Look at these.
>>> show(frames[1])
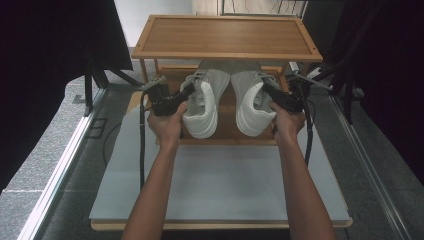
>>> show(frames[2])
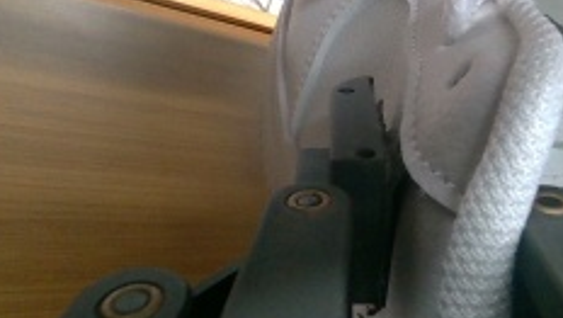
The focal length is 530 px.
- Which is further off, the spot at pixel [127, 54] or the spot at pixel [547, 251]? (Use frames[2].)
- The spot at pixel [127, 54].
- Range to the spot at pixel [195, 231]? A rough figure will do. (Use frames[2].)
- Around 18 cm.
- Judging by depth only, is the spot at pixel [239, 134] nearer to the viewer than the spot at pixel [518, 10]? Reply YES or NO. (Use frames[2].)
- NO.
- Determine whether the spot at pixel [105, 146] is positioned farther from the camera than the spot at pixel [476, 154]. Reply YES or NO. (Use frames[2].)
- YES.
